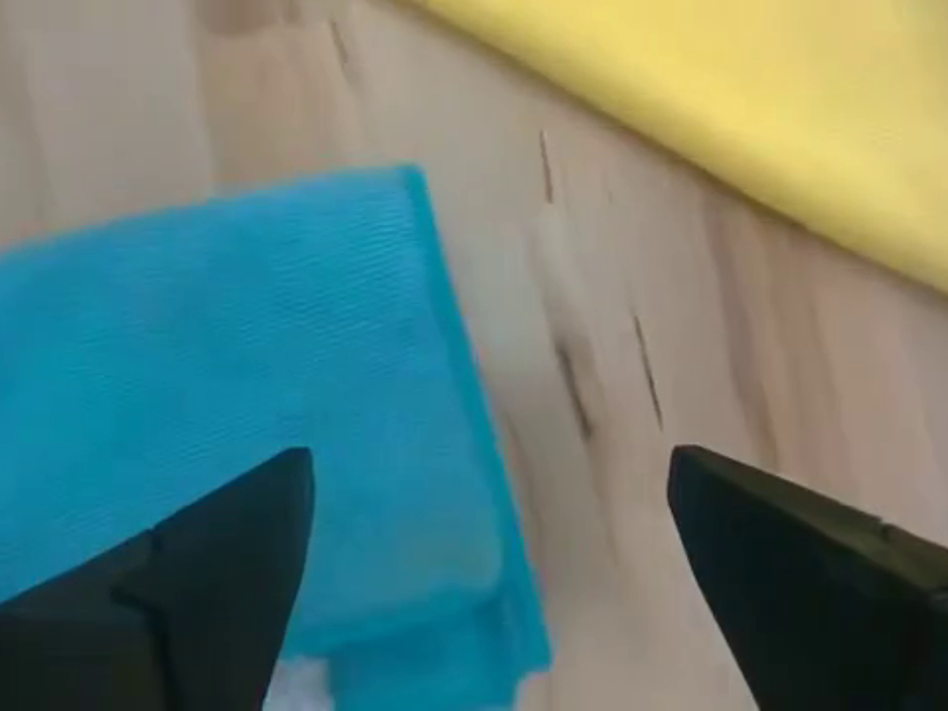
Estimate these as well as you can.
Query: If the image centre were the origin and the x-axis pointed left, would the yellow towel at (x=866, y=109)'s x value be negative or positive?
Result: negative
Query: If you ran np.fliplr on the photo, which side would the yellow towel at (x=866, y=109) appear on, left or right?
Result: left
